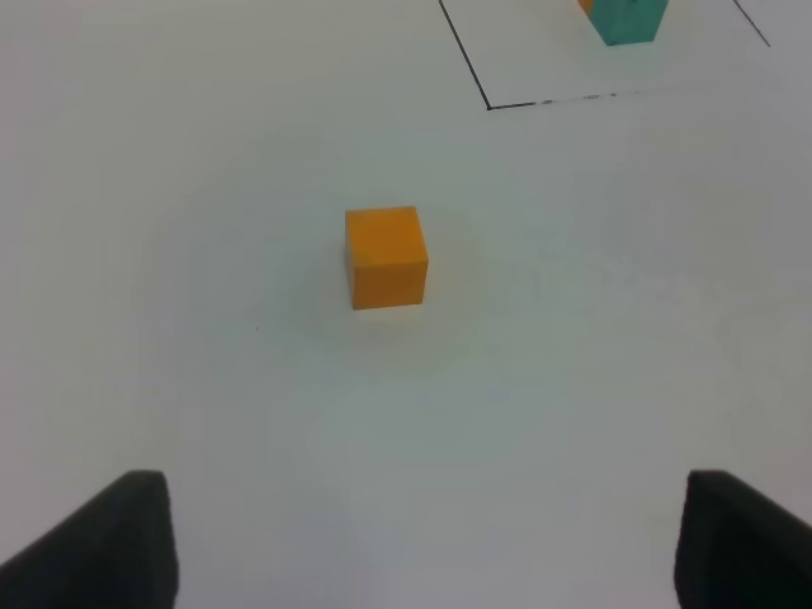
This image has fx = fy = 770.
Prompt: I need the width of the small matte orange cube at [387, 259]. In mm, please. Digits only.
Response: 39

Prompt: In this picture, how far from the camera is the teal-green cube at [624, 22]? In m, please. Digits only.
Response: 0.564

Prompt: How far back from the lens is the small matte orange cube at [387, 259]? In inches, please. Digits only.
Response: 14.8

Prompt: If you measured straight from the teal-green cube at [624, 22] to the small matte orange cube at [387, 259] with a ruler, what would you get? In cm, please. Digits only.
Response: 31.2

